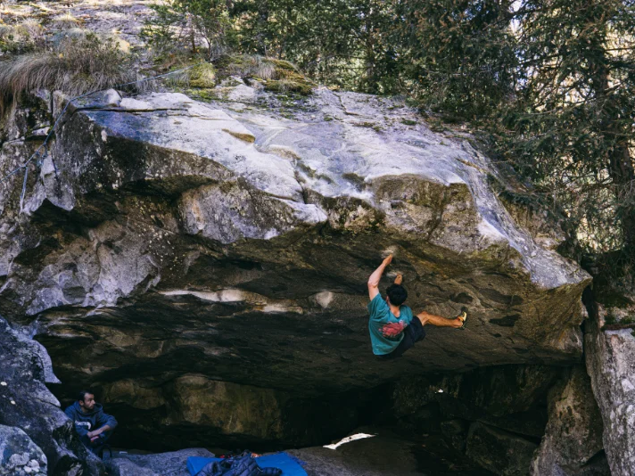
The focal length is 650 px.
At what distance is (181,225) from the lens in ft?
24.4

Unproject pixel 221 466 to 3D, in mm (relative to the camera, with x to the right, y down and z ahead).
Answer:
(-1327, 3169, 9002)

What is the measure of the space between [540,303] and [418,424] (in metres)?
6.27

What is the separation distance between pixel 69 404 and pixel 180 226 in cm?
537

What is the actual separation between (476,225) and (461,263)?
474 millimetres

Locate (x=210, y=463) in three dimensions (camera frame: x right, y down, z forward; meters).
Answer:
(-1.46, 3.09, 8.89)

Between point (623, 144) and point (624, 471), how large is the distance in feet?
12.7

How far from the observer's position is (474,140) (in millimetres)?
8371

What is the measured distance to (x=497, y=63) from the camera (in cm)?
872

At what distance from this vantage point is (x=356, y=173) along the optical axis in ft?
23.2

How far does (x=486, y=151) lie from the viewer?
829cm

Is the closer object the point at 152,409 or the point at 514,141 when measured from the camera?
the point at 514,141

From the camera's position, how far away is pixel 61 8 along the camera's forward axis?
11804 millimetres

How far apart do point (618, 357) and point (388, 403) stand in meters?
6.64

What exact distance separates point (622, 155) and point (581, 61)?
4.23ft

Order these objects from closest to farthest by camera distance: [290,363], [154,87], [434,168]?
1. [434,168]
2. [154,87]
3. [290,363]

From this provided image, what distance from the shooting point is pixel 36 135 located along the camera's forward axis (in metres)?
8.15

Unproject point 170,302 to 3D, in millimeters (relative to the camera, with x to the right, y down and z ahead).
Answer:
(-1883, 830, 8355)

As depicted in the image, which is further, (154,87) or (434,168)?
(154,87)

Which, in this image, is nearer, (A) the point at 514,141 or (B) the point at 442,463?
(A) the point at 514,141

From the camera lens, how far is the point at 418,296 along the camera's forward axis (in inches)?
315

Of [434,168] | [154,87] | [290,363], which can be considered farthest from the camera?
[290,363]

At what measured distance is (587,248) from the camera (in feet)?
26.4
